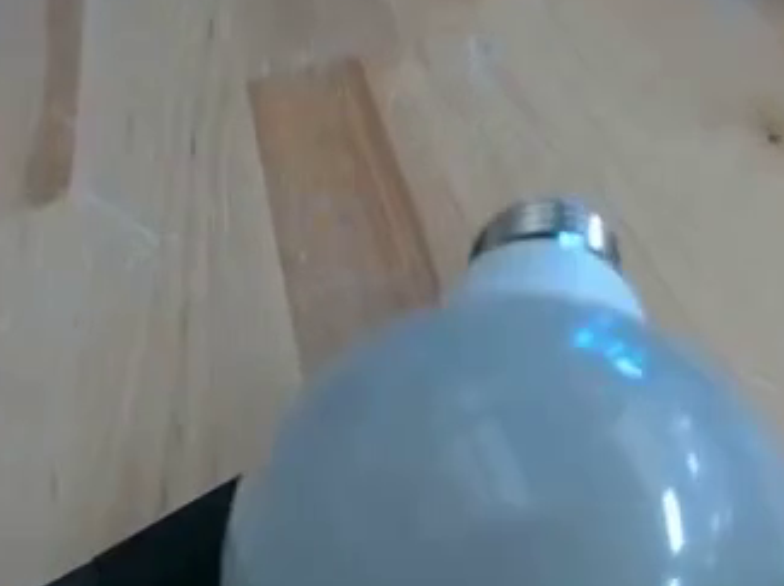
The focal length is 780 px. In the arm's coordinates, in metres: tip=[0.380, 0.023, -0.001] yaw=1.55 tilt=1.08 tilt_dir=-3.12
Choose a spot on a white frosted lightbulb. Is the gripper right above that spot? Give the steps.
White frosted lightbulb: at (522, 584)
Spot straight below the gripper: (520, 494)
Offset right in the image ≈ 0.000 m
Offset up in the image ≈ -0.030 m
Image right, in the arm's axes = (cos(yaw), sin(yaw)) = (cos(1.55), sin(1.55)) = (0.021, 1.000)
Image up, in the arm's axes = (-sin(yaw), cos(yaw)) = (-1.000, 0.021)
Move = offset right × image right + offset up × image up = 0.000 × (0.021, 1.000) + (-0.030) × (-1.000, 0.021) = (0.030, -0.001) m
Target = tip + move = (0.380, 0.023) + (0.030, -0.001) = (0.410, 0.022) m
Length of the move = √(0.030² + (-0.001)²) = 0.030 m
Lined up (within 0.02 m)? 0.030 ≥ 0.02, so no
